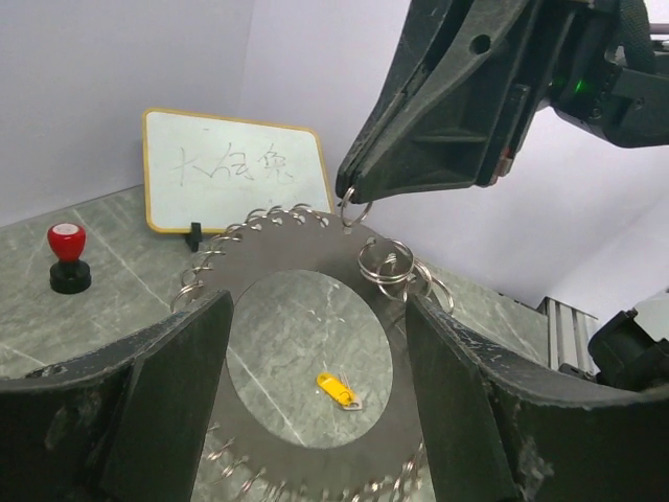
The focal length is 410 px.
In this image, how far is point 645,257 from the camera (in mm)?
654

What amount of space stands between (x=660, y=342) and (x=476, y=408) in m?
0.442

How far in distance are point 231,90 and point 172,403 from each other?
835 mm

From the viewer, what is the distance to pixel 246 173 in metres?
0.664

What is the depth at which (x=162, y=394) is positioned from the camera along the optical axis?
0.314ft

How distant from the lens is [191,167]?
24.55 inches

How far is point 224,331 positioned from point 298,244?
5.7 cm

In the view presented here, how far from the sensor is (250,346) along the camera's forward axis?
466 millimetres

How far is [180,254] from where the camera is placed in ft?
1.894

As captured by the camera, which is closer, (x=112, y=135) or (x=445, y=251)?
(x=112, y=135)

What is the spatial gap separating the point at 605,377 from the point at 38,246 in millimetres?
704

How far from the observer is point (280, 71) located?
0.798 m

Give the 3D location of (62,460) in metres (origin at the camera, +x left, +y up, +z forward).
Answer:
(0.041, -0.032, 0.062)

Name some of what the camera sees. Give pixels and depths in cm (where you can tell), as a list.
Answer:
- ring (392,277)
- keyring (257,214)
- red-topped black knob (66,254): 44.1 cm

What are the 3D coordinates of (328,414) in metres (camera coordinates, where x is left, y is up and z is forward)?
(0.005, -0.164, 0.416)

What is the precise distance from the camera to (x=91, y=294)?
470mm

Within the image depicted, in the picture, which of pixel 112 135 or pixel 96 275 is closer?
pixel 96 275

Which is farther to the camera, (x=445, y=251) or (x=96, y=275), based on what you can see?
(x=445, y=251)
